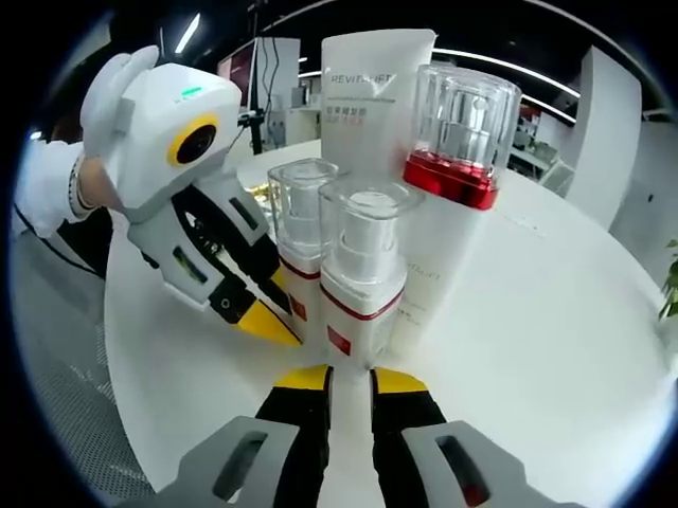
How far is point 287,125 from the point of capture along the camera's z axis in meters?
3.269

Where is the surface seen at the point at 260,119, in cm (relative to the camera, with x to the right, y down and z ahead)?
(-30.0, -46.9, 56.6)

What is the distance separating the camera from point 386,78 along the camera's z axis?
7.0 cm

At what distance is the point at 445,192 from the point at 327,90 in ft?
0.253

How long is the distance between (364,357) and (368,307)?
4.8 cm

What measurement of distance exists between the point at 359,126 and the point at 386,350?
14.1cm

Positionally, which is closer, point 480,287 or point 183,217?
point 183,217

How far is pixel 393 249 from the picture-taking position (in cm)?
7.9

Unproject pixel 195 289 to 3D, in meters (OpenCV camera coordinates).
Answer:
(-0.087, 0.014, 0.101)

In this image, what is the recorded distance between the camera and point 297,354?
0.487ft

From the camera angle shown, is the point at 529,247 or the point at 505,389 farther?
the point at 529,247

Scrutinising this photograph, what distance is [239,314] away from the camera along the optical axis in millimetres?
117

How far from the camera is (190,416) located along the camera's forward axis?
0.097m

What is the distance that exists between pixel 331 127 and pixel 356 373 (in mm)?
146

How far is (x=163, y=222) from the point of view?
8.9 centimetres

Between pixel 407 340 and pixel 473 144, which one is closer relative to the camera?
pixel 473 144

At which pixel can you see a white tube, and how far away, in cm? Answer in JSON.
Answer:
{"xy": [373, 93], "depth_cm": 7.6}

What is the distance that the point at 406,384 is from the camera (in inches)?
3.24
